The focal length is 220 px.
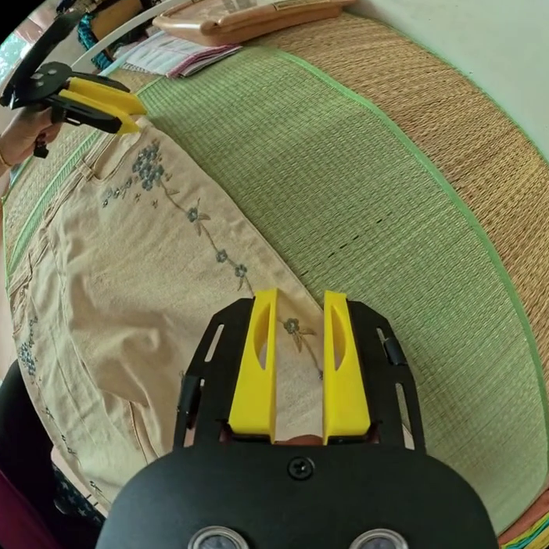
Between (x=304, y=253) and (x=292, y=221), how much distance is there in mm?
30

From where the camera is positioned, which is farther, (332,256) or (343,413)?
(332,256)

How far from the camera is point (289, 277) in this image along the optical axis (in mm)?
181

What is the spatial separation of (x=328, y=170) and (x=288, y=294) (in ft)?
0.392

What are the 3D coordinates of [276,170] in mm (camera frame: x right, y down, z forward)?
(0, -99, 199)

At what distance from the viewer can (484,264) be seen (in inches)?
6.03

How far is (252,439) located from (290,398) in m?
0.122

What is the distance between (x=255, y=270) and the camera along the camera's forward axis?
184 millimetres

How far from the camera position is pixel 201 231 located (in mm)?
195

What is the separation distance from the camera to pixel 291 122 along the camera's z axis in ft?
0.676

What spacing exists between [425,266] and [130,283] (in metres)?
0.276

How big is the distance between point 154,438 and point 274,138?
320mm

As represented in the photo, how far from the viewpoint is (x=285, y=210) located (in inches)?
7.53

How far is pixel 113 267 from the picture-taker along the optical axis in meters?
0.201

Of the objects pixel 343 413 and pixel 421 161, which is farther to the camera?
pixel 421 161

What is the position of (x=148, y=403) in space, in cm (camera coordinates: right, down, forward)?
(-12.4, 11.7, 17.0)

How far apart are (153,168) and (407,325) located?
29.7 centimetres

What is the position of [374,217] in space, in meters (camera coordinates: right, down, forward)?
(0.086, -0.052, 0.178)

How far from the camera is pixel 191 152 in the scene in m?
0.218

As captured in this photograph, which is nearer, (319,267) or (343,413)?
(343,413)

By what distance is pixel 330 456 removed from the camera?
41 millimetres
